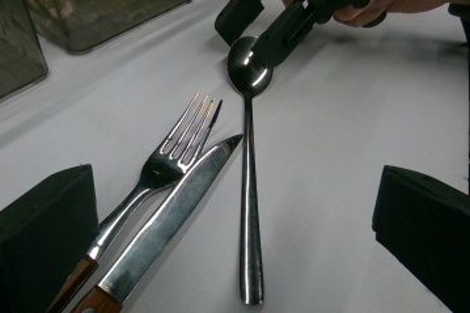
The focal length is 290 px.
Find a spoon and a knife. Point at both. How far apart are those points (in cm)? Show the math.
Spoon: at (249, 195), depth ~ 14.9 cm
Knife: at (170, 210), depth ~ 13.8 cm
Difference across the image ~ 4.0 cm
Depth difference = 14.9 - 13.8 = 1.1 cm
Total distance = sqrt(difference across the image**2 + depth difference**2) = sqrt(4.0**2 + 1.1**2) = 4.1 cm
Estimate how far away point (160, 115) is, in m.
0.18
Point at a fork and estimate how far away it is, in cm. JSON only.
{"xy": [157, 170], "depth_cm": 15.0}
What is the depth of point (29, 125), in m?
0.16
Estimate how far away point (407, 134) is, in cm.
19.9
